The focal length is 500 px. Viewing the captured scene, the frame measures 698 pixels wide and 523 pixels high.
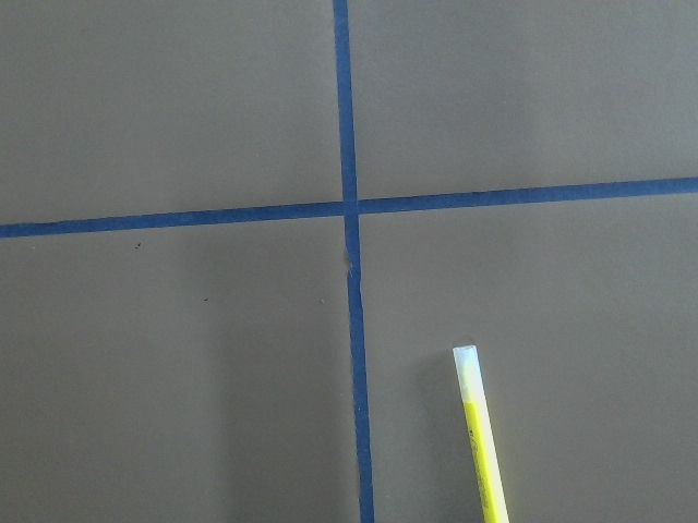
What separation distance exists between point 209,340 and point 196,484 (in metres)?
0.107

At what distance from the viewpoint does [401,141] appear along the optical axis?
351mm

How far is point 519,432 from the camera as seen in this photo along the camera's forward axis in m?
0.347

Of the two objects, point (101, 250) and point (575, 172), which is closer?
point (575, 172)

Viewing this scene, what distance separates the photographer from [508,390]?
0.347 m

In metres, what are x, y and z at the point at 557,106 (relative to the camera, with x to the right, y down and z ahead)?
(0.140, -0.104, 0.341)

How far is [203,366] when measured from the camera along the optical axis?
1.209 feet

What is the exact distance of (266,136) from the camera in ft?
1.183

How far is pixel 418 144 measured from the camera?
13.78 inches

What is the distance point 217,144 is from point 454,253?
0.186 metres

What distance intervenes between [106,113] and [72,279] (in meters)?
0.126

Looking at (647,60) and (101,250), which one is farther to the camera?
(101,250)

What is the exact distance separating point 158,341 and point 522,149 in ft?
0.962

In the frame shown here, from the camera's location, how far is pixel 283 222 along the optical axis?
36.1cm

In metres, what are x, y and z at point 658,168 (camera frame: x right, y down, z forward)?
(0.205, -0.061, 0.335)

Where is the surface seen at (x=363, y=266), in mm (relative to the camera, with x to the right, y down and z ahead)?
(9, 5, 356)

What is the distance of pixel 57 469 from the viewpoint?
1.250 ft

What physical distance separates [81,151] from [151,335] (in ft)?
0.479

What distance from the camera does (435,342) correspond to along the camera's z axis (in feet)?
1.154

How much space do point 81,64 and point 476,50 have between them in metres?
0.287
